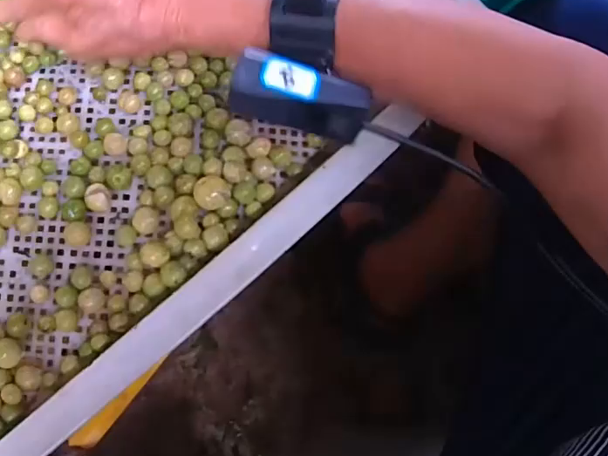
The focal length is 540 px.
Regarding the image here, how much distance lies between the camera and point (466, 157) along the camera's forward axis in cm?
47.0

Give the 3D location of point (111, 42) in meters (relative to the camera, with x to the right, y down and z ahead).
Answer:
(-0.108, -0.112, 0.290)

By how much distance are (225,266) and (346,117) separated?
0.114 metres

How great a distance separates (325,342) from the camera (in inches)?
26.80

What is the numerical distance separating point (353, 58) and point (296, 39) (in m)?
0.032

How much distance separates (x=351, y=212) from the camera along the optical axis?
2.291ft

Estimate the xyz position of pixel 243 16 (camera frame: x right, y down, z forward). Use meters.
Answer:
(-0.029, -0.121, 0.290)

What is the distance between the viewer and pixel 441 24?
0.867 ft

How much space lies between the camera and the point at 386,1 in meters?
0.273

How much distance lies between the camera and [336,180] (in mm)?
344

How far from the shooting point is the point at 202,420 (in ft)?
2.052

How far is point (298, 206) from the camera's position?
1.108ft

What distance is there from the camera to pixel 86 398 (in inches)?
10.84

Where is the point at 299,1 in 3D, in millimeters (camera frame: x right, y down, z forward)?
(3, -120, 271)

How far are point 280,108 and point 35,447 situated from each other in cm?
23.3
